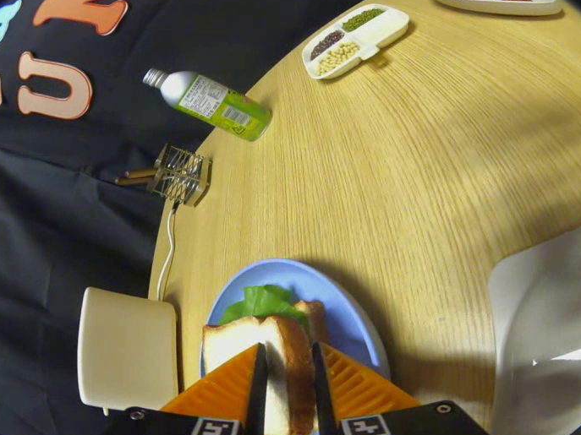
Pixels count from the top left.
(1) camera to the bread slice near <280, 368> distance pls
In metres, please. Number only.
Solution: 0.11
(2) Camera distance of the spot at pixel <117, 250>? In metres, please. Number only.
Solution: 0.94
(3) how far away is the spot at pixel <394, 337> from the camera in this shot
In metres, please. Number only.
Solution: 0.14
